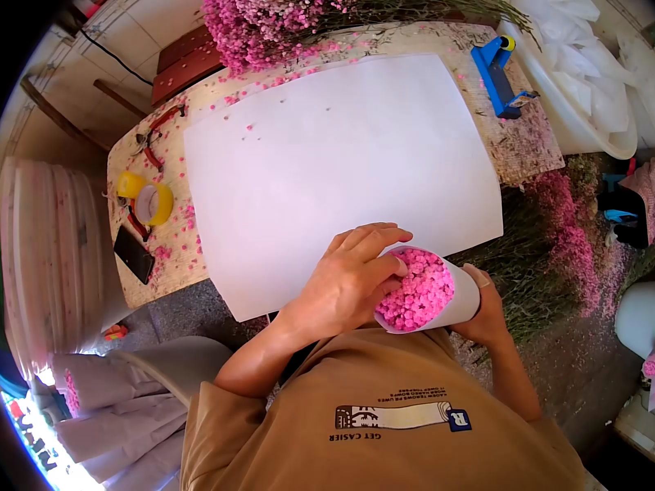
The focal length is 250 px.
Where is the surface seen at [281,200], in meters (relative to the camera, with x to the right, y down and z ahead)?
(-0.084, -0.082, 0.448)

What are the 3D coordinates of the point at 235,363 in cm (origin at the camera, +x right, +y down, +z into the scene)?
(-13.2, 15.9, 30.4)

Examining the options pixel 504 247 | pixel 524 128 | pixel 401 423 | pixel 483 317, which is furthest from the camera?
pixel 504 247

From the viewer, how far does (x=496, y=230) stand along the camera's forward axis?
446 mm

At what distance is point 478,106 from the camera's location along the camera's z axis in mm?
425

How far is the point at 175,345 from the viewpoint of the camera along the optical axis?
35.93 inches

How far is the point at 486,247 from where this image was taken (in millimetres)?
947

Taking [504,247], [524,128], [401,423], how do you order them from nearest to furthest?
[401,423], [524,128], [504,247]

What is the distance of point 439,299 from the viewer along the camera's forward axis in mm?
260

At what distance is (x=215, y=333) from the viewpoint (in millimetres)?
1161

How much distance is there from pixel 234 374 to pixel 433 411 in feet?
0.845

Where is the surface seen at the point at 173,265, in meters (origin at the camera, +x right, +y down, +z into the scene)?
(-0.347, 0.040, 0.485)

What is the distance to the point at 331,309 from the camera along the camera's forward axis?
0.804ft

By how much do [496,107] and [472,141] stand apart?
130 millimetres

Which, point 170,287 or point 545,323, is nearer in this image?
point 170,287

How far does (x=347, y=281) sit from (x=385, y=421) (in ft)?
0.482

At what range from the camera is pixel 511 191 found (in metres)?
0.893

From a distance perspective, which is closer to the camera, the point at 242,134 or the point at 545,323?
the point at 242,134

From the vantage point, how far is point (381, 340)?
1.117 ft

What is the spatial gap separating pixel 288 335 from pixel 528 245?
117.2cm

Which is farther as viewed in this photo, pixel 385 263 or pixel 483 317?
pixel 483 317

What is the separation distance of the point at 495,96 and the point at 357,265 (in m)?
0.516

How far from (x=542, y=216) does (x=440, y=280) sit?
106.7 centimetres
